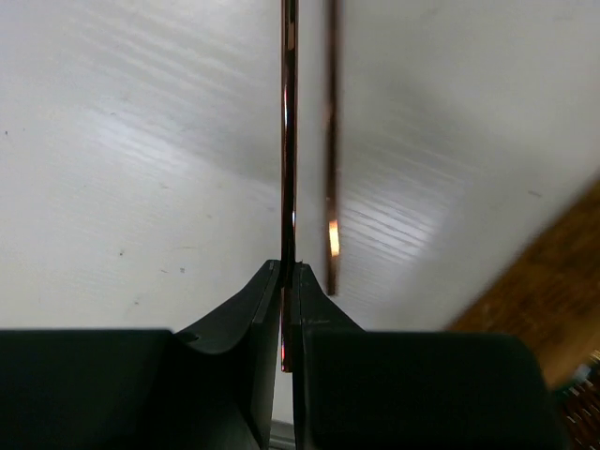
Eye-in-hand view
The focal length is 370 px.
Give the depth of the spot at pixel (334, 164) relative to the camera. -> I'd say 0.167m.
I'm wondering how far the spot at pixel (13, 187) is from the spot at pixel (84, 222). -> I'd say 0.034m.
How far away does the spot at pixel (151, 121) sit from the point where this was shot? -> Estimated at 0.156m.
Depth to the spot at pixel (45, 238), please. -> Around 0.187m.
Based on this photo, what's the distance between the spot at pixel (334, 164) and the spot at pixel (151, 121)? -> Straight line: 0.081m.
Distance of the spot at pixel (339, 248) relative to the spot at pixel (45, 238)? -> Estimated: 0.151m.
